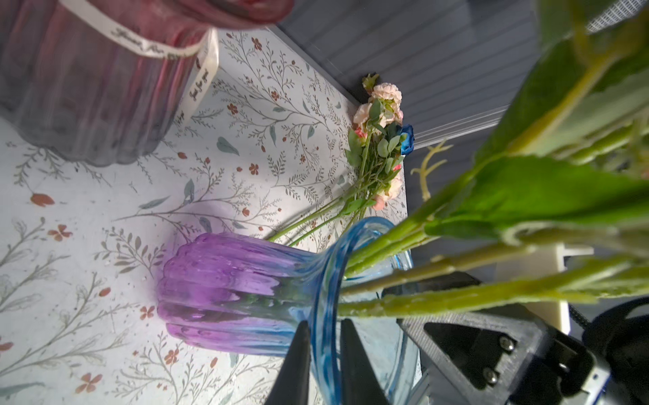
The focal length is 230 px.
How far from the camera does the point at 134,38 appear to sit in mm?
99

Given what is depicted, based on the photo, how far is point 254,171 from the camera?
32.8 centimetres

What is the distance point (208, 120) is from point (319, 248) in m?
0.26

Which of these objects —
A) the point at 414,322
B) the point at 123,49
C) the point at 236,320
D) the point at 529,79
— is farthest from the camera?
the point at 236,320

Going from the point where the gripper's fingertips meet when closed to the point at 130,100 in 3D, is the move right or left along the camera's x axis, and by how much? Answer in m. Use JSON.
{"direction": "left", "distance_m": 0.111}

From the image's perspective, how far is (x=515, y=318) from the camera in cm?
13.4

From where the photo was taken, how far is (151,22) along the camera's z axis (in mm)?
91

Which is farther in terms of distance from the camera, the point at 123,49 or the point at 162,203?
the point at 162,203

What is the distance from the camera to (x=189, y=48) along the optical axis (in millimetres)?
115

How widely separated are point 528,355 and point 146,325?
30.0 centimetres

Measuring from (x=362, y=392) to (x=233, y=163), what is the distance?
0.29 metres

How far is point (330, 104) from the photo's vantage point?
50.6 cm

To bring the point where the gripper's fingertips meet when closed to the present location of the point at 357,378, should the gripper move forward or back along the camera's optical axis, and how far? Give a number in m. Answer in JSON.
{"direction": "back", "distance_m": 0.030}

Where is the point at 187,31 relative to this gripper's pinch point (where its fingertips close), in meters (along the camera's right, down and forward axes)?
(-0.060, -0.122, 0.006)

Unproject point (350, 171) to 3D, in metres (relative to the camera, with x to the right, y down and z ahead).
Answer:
(0.061, -0.068, 0.538)

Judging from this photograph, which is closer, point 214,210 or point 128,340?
point 128,340

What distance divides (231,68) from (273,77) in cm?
7.9

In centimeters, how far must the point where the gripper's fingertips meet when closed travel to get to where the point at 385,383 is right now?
8.5

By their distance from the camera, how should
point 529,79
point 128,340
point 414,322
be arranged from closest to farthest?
point 529,79 → point 414,322 → point 128,340

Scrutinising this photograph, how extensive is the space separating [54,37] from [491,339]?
27.1cm

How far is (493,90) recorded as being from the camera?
0.62 metres

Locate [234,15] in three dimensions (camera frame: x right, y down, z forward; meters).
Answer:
(-0.034, -0.066, 0.085)

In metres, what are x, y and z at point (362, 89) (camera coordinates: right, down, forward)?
(0.101, -0.285, 0.609)

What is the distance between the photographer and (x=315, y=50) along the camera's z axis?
0.49 m

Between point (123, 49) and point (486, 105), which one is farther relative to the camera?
point (486, 105)

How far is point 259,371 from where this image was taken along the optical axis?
0.29m

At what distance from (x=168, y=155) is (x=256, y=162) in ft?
0.37
